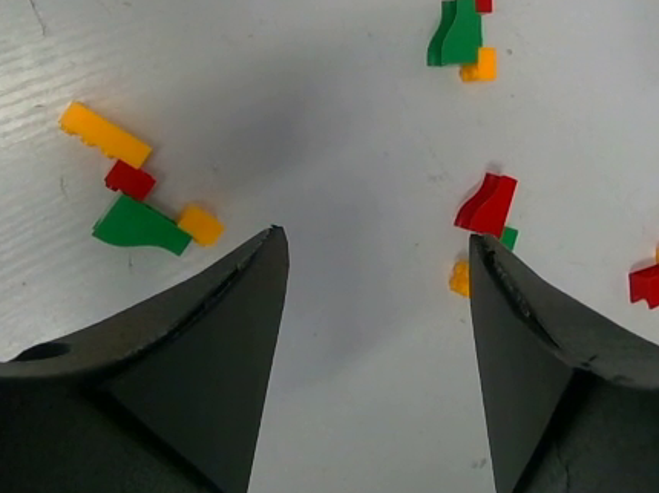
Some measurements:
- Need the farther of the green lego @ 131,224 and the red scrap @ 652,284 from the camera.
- The red scrap
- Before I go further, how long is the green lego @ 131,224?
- 1.2 in
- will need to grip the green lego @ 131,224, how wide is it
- 0.6 in
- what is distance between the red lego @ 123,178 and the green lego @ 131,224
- 0.7 in
